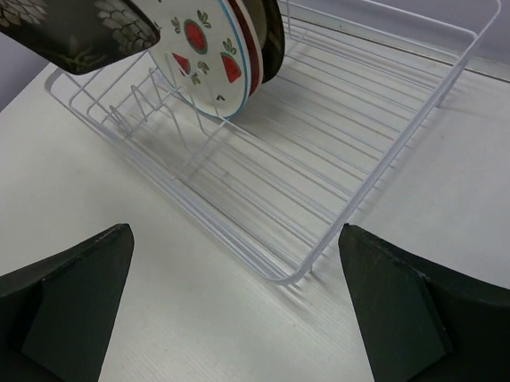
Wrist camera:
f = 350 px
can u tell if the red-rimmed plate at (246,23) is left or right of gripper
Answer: right
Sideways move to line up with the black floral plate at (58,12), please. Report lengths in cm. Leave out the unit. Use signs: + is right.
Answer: -15.7
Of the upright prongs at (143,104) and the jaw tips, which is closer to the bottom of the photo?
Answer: the jaw tips
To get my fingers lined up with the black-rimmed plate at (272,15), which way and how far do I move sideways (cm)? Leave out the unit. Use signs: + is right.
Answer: +3.5
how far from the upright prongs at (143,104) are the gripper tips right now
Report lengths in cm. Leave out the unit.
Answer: 43.0
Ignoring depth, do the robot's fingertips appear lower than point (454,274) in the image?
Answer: no
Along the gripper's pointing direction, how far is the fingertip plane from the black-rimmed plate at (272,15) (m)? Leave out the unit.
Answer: 0.257
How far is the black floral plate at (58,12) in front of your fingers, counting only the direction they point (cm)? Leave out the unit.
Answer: 23.4
